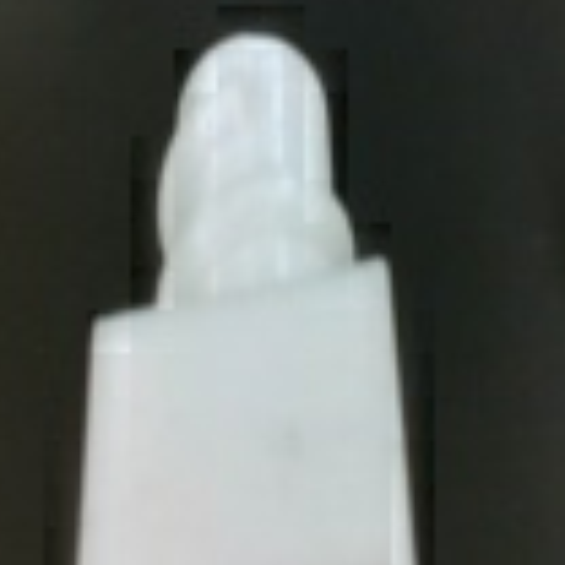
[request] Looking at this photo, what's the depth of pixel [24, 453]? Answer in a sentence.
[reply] The distance between the camera and pixel [24, 453] comes out to 124 mm.
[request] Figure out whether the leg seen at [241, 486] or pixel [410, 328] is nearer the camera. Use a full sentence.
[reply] Weighing pixel [410, 328] against the leg seen at [241, 486] for camera distance, the nearer is the leg seen at [241, 486].
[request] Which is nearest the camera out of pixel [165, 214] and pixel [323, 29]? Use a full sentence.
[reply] Checking pixel [165, 214] against pixel [323, 29], the one with less depth is pixel [165, 214].
